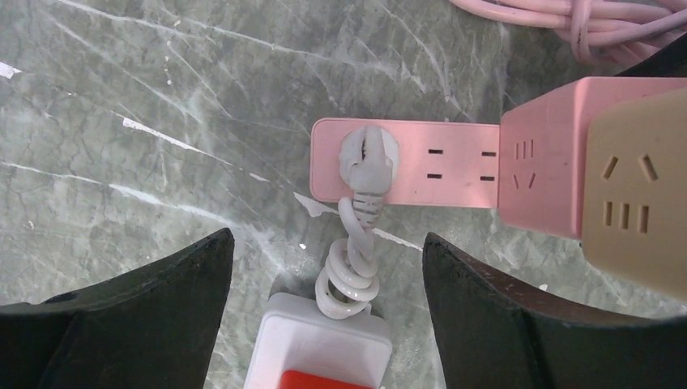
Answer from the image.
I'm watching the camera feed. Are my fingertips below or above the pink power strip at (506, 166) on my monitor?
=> below
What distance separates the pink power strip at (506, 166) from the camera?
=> about 16.7 cm
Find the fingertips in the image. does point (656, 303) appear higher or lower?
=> lower
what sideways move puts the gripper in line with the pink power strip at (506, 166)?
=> right by 8.4 cm
